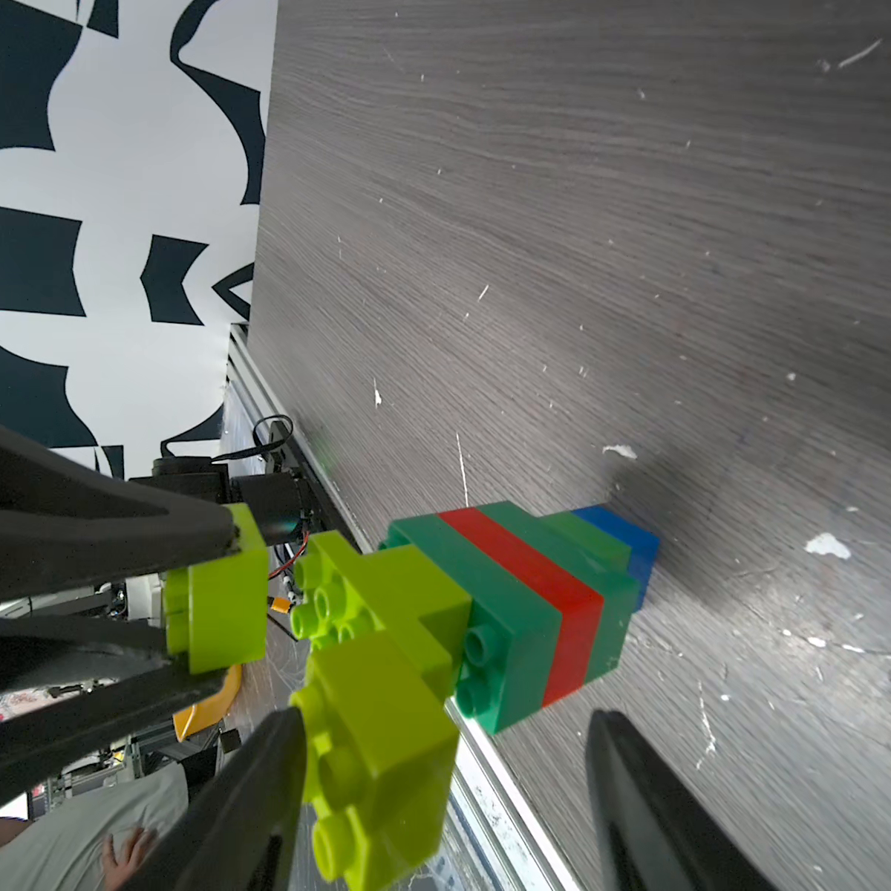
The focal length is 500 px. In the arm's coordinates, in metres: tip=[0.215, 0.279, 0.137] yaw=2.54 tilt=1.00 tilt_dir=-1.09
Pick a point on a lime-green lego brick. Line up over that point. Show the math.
Lime-green lego brick: at (388, 589)
Where the gripper would land: (763, 599)
Gap right in the image ~ -0.052 m
Gap up in the image ~ 0.010 m
Image right, in the arm's axes = (cos(yaw), sin(yaw)) = (cos(2.54), sin(2.54)) = (-0.824, 0.566)
Image up, in the arm's axes = (-sin(yaw), cos(yaw)) = (-0.566, -0.824)
Move = gap right * image right + gap up * image up = -0.052 * (-0.824, 0.566) + 0.010 * (-0.566, -0.824) = (0.037, -0.038) m
Target = tip + move = (0.215, 0.279) + (0.037, -0.038) = (0.252, 0.241) m
Length of the move = sqrt(0.037**2 + (-0.038)**2) = 0.053 m
Lined up before moving (within 0.02 m)? 0.053 >= 0.02, so no
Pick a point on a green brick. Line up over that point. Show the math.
Green brick: at (512, 632)
Where the gripper would land: (763, 599)
Gap right in the image ~ -0.024 m
Gap up in the image ~ 0.003 m
Image right, in the arm's axes = (cos(yaw), sin(yaw)) = (cos(2.54), sin(2.54)) = (-0.824, 0.566)
Image up, in the arm's axes = (-sin(yaw), cos(yaw)) = (-0.566, -0.824)
Move = gap right * image right + gap up * image up = -0.024 * (-0.824, 0.566) + 0.003 * (-0.566, -0.824) = (0.018, -0.016) m
Target = tip + move = (0.215, 0.279) + (0.018, -0.016) = (0.233, 0.263) m
Length of the move = sqrt(0.018**2 + (-0.016)**2) = 0.024 m
Lined up before moving (within 0.02 m)? 0.024 >= 0.02, so no
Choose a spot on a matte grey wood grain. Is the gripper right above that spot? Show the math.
Matte grey wood grain: at (829, 280)
Where the gripper would land: (763, 599)
Gap right in the image ~ 0.017 m
Gap up in the image ~ 0.095 m
Image right, in the arm's axes = (cos(yaw), sin(yaw)) = (cos(2.54), sin(2.54)) = (-0.824, 0.566)
Image up, in the arm's axes = (-sin(yaw), cos(yaw)) = (-0.566, -0.824)
Move = gap right * image right + gap up * image up = 0.017 * (-0.824, 0.566) + 0.095 * (-0.566, -0.824) = (-0.068, -0.069) m
Target = tip + move = (0.215, 0.279) + (-0.068, -0.069) = (0.147, 0.210) m
Length of the move = sqrt((-0.068)**2 + (-0.069)**2) = 0.097 m
Lined up (within 0.02 m)? 0.097 >= 0.02, so no
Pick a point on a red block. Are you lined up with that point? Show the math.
Red block: at (527, 564)
Where the gripper would land: (763, 599)
Gap right in the image ~ -0.044 m
Gap up in the image ~ 0.012 m
Image right, in the arm's axes = (cos(yaw), sin(yaw)) = (cos(2.54), sin(2.54)) = (-0.824, 0.566)
Image up, in the arm's axes = (-sin(yaw), cos(yaw)) = (-0.566, -0.824)
Move = gap right * image right + gap up * image up = -0.044 * (-0.824, 0.566) + 0.012 * (-0.566, -0.824) = (0.029, -0.035) m
Target = tip + move = (0.215, 0.279) + (0.029, -0.035) = (0.244, 0.244) m
Length of the move = sqrt(0.029**2 + (-0.035)**2) = 0.045 m
Lined up (within 0.02 m)? 0.045 >= 0.02, so no
